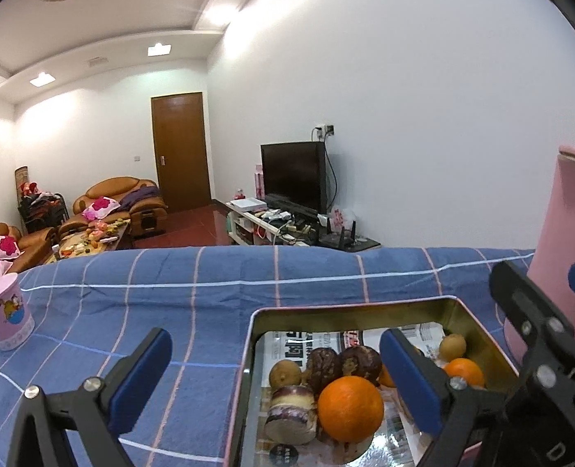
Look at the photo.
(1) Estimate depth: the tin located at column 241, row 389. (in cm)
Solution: I'd estimate 13.5 cm.
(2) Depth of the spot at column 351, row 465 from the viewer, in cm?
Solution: That's 10.5 cm.
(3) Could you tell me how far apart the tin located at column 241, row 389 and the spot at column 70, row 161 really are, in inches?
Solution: The distance is about 179.4 in.
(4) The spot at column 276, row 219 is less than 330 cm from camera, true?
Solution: Yes
